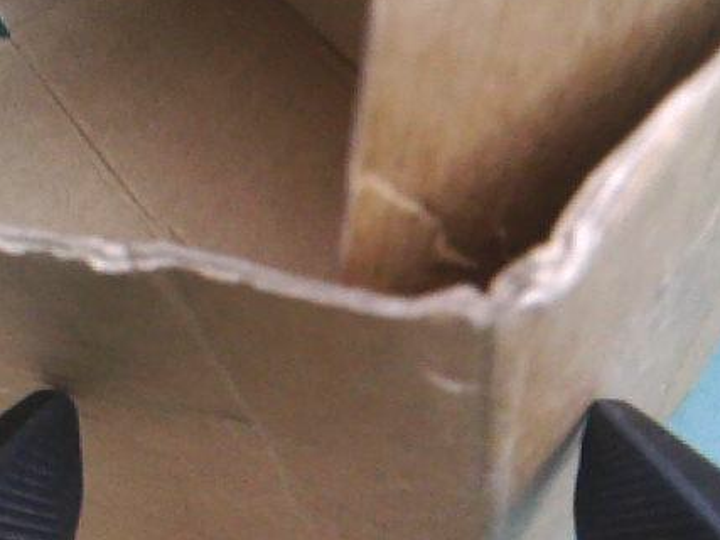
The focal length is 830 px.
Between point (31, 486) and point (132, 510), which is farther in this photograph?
point (132, 510)

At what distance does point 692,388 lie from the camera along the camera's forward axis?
0.25 metres

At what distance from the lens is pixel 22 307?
100mm

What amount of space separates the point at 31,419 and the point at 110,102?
234 millimetres

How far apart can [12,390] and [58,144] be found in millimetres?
204

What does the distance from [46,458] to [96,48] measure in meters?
0.26

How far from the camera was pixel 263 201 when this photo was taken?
0.947ft

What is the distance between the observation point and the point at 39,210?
0.30m

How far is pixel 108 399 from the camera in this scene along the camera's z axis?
0.12m

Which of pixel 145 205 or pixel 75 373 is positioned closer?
pixel 75 373

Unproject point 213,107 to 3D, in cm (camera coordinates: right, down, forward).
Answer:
(-5.5, -6.2, 31.0)

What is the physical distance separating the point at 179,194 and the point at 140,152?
0.086 ft

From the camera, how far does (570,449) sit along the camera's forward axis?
13.5cm

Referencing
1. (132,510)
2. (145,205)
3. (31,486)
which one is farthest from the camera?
(145,205)

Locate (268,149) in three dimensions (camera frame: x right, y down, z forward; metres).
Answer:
(-0.033, -0.044, 0.299)

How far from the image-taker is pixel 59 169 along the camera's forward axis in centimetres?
30.4

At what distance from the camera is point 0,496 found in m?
0.10

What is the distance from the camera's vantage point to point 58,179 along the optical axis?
0.30 metres

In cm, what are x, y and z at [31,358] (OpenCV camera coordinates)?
(-4.5, 1.2, 11.3)

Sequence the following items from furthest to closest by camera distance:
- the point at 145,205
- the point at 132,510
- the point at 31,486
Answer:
1. the point at 145,205
2. the point at 132,510
3. the point at 31,486

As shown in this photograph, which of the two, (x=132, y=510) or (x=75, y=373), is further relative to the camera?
(x=132, y=510)

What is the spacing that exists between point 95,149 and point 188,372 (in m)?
0.23

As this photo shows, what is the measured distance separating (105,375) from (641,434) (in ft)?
0.23
